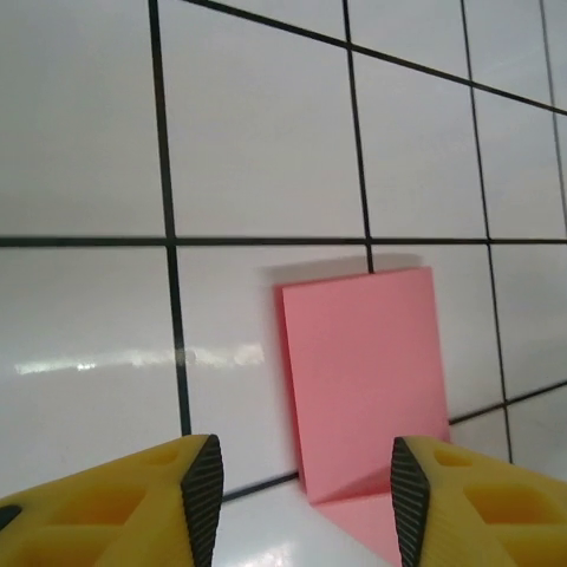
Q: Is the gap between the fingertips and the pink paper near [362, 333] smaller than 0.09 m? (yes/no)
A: No.
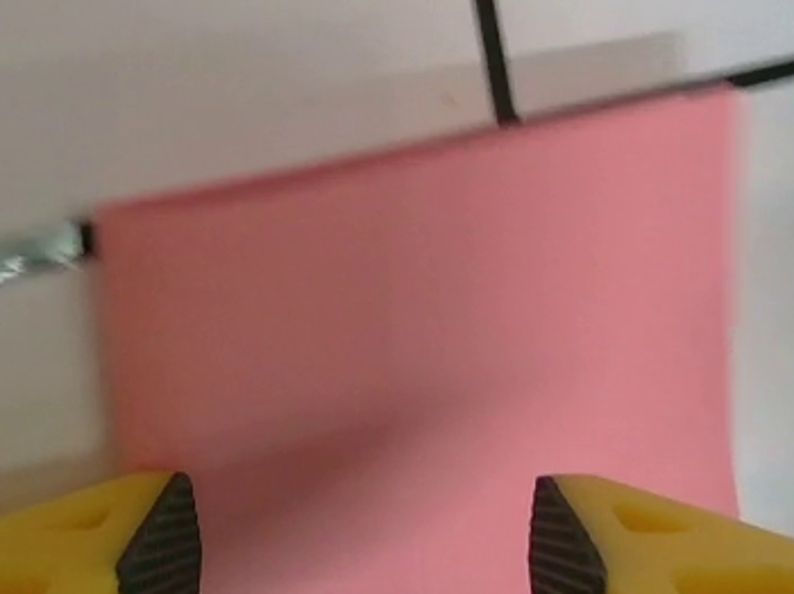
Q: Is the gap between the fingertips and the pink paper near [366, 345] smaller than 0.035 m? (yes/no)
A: Yes.
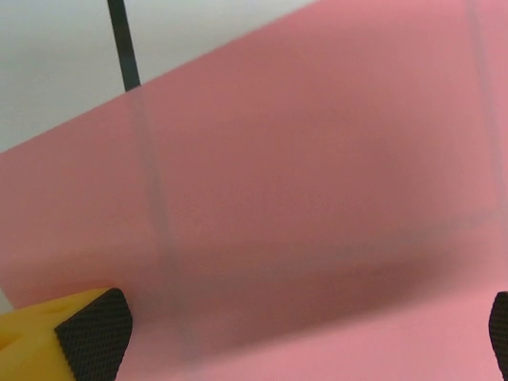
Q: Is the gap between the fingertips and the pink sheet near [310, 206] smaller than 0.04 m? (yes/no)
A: Yes.
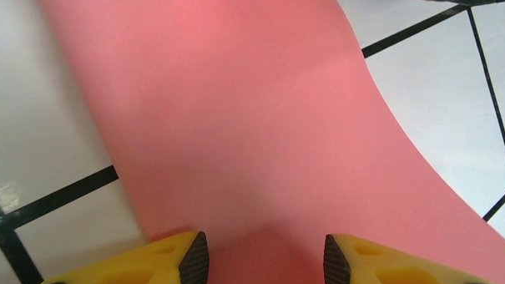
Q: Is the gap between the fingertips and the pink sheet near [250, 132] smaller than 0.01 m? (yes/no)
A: No.
